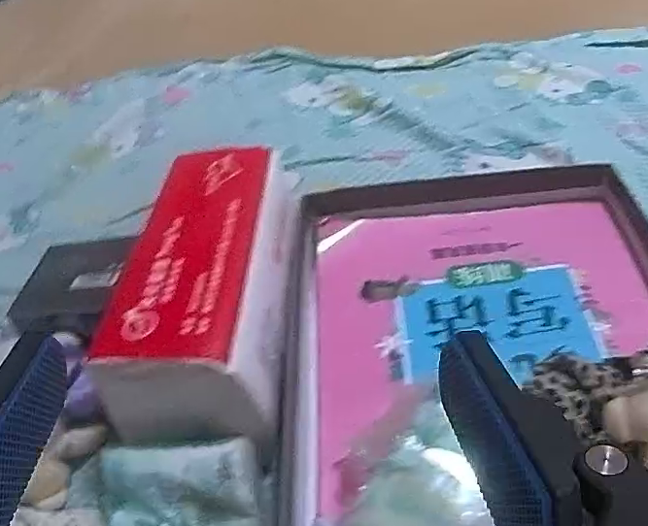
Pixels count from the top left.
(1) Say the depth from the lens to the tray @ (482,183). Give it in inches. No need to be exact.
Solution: It's 16 inches away.
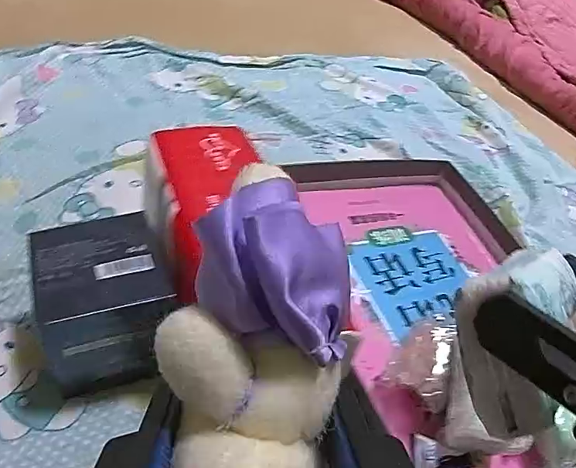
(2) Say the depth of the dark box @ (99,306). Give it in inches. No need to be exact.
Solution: It's 9 inches away.
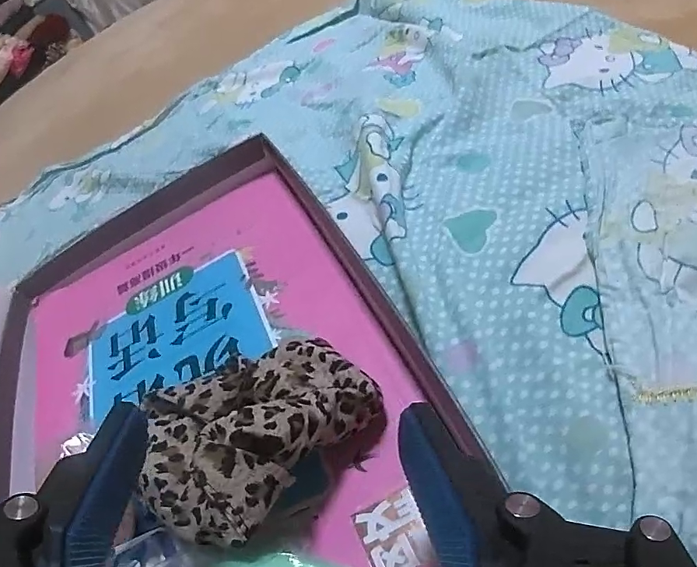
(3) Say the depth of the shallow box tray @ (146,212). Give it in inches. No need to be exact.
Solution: It's 13 inches away.
